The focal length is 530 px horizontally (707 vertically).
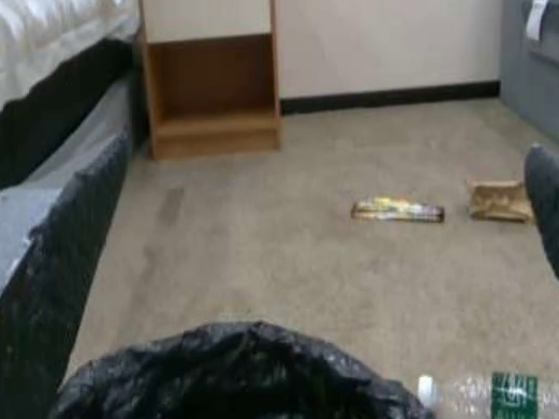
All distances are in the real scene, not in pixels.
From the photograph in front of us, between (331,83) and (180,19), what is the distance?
633 mm

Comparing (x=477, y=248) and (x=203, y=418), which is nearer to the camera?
(x=203, y=418)

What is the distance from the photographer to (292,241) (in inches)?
45.54

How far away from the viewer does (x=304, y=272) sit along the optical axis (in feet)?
3.460

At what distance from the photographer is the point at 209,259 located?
1.118m

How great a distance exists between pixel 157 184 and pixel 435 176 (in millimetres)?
761

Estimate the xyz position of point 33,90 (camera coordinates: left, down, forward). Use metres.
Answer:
(0.455, -0.166, 0.967)

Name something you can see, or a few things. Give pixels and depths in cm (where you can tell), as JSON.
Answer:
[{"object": "clear bottle", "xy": [502, 405]}, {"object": "black bag", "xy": [244, 408], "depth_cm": 38.7}]

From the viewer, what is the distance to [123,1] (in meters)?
1.251

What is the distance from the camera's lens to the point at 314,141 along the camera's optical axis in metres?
1.674

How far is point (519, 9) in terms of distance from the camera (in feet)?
5.519

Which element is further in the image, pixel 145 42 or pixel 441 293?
pixel 145 42

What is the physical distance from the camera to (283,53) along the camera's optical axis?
6.199 ft

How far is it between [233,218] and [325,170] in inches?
13.10

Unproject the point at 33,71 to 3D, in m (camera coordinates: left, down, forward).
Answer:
(0.413, -0.175, 0.877)

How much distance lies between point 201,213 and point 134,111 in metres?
0.465

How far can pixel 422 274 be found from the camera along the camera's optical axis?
1.018 m
